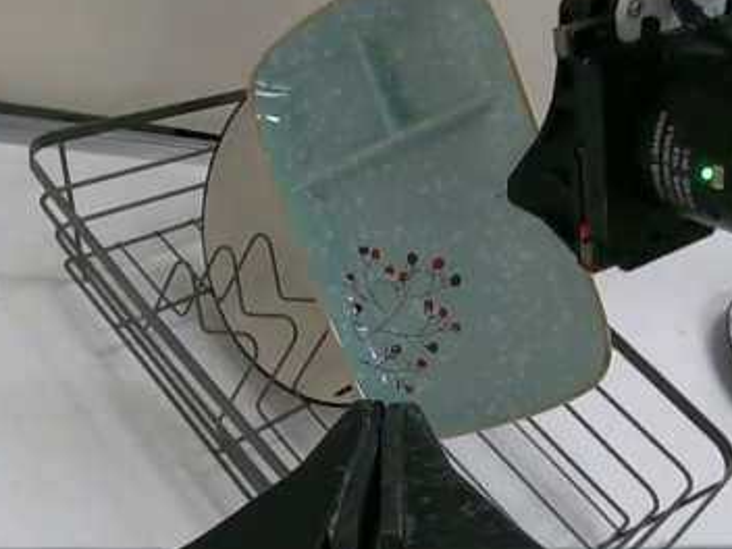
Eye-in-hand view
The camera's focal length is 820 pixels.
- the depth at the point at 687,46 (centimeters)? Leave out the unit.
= 26.6
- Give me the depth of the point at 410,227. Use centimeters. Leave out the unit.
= 40.8
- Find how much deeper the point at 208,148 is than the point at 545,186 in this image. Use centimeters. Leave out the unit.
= 34.7
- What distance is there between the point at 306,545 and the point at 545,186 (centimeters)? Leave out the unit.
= 28.9
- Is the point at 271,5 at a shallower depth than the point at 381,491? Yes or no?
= No.
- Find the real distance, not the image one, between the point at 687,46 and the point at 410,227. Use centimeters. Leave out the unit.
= 17.3
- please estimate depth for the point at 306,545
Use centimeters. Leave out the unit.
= 8.0
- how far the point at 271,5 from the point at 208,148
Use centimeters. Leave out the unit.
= 12.7
